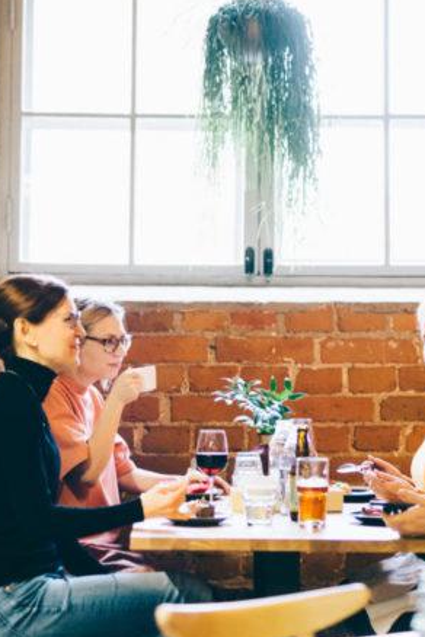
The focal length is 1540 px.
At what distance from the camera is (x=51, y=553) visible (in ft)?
12.7

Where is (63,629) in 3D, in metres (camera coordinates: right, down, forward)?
(-0.36, 0.76, 3.80)

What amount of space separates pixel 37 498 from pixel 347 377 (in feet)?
4.56

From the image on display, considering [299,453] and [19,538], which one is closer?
[19,538]

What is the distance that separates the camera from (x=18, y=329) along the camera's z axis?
3941 millimetres

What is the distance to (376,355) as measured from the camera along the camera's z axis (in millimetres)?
4844

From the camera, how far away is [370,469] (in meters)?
3.95

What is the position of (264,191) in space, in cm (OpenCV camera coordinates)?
(17, -43, 519)

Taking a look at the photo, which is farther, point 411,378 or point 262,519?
point 411,378

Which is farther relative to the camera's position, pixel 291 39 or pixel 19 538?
pixel 291 39

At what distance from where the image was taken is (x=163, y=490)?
3.98m

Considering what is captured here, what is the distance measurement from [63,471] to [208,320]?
73 cm

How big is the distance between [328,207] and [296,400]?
710 mm

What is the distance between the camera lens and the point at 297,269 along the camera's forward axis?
5.19 meters

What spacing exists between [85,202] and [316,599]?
2609mm

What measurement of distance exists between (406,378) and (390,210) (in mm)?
666

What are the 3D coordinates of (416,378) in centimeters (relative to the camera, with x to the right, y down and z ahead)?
(64, 19, 484)

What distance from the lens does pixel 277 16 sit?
15.8 feet

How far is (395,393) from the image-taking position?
4841 millimetres

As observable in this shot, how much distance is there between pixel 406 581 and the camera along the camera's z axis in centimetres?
426

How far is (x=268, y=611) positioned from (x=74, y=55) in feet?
9.44
